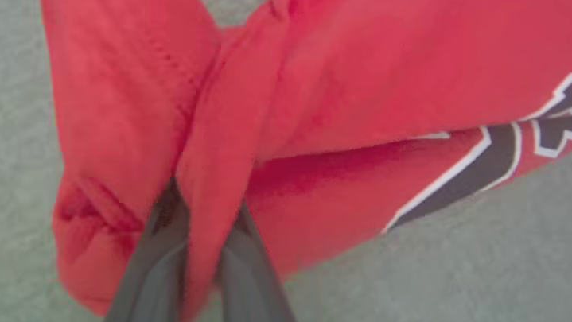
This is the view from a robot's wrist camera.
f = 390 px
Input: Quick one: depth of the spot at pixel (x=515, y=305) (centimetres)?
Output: ~15.4 cm.
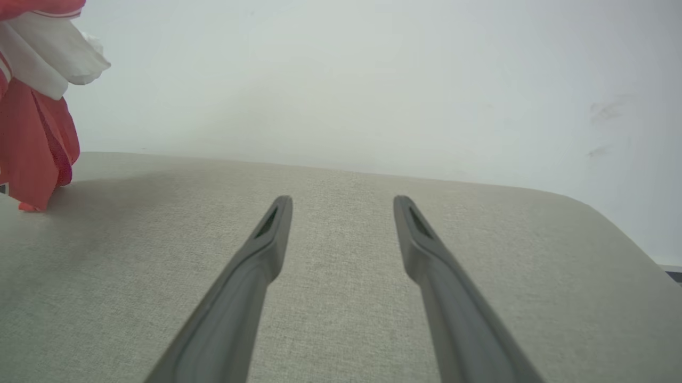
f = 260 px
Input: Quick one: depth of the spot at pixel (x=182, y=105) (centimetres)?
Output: ~62.8 cm.
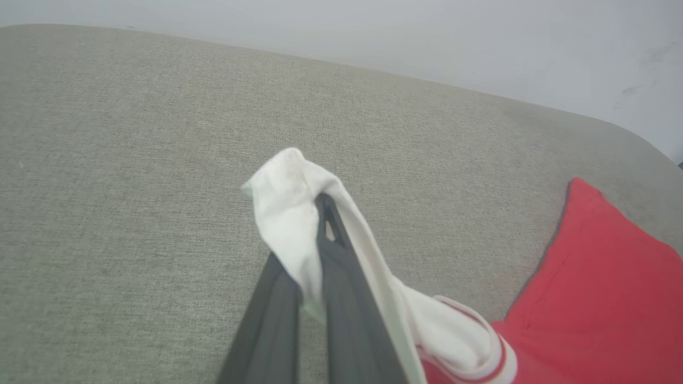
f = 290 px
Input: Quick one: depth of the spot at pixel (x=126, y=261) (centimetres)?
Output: ~16.0 cm.
